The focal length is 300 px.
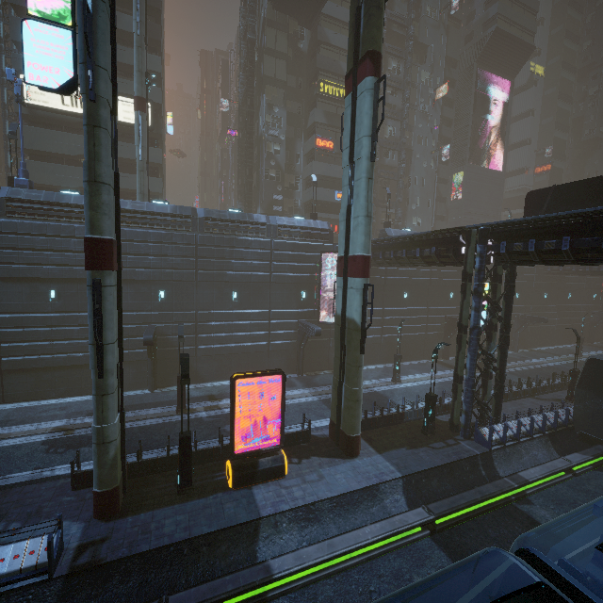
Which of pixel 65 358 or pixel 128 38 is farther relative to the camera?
pixel 128 38

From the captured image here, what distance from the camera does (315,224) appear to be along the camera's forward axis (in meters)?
27.6

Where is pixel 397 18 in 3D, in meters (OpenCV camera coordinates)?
(12.78, -37.83, 40.28)

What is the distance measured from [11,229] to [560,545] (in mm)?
32513

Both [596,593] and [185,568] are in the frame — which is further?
[185,568]

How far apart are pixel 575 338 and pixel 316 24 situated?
56142 mm

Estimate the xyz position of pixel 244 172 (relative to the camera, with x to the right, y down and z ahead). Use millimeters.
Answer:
(-7681, -17329, 40625)

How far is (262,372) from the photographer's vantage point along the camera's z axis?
1315cm

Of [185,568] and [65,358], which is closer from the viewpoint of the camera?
[185,568]

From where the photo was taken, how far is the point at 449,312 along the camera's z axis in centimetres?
3434

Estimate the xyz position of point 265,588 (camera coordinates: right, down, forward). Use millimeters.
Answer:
(-1168, 9241, 9711)

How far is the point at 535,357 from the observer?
3647 centimetres

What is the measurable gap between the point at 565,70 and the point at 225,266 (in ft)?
283

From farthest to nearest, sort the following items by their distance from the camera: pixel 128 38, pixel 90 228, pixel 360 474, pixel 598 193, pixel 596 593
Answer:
pixel 128 38, pixel 598 193, pixel 360 474, pixel 90 228, pixel 596 593

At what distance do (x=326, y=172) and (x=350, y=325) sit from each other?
28.0 m

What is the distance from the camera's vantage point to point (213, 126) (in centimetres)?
7569

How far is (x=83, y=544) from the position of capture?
33.1ft

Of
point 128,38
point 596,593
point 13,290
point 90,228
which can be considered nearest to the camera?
point 596,593

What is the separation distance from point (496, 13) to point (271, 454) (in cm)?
6383

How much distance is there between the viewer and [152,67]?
3067 centimetres

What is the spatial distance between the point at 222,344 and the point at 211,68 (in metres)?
71.6

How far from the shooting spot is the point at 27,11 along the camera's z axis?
30.7 ft

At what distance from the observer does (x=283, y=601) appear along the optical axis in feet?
31.3
